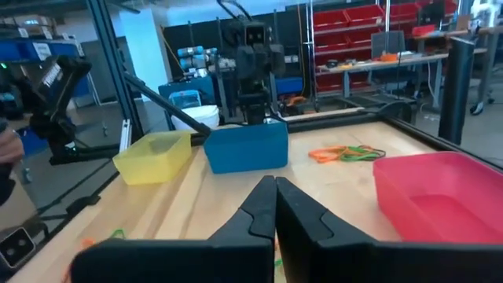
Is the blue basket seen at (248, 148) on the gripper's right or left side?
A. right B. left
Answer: B
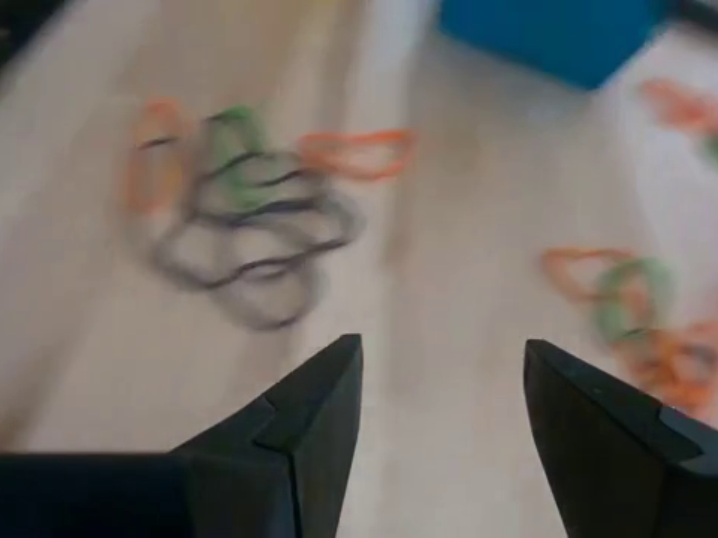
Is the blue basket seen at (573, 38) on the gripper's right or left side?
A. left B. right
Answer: B
